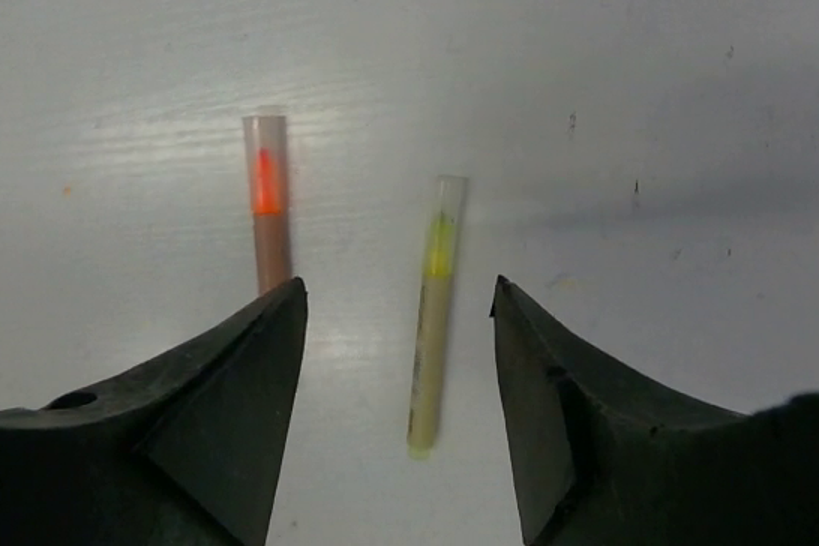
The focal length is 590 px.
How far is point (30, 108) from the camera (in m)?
0.24
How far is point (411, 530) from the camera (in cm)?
25.9
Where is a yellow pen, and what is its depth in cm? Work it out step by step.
Pixel: (452, 188)
Edges: (418, 458), (449, 176)
Span in pixels = √((449 − 418)² + (458 − 176)²) = 284 px
Real span ≈ 12.2 cm
Distance from the camera = focal length × real span / span in pixels = 590 × 12.2 / 284 = 25.3 cm
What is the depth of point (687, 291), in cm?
22.9
